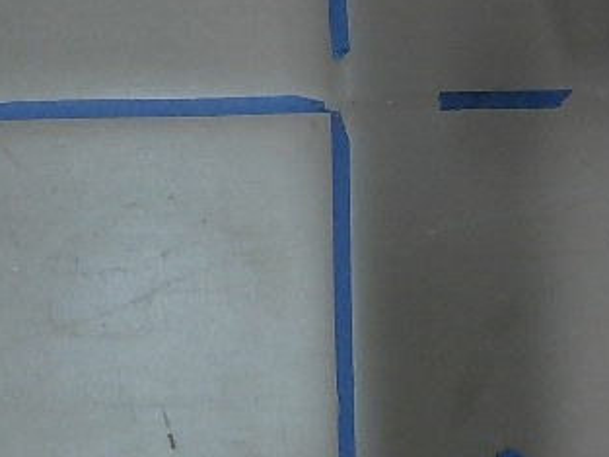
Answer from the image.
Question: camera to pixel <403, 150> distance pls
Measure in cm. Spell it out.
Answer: Fifty-one centimetres.

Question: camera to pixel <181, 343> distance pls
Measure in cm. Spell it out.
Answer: Fifty-four centimetres.

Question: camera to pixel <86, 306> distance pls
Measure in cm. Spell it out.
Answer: Fifty-four centimetres.

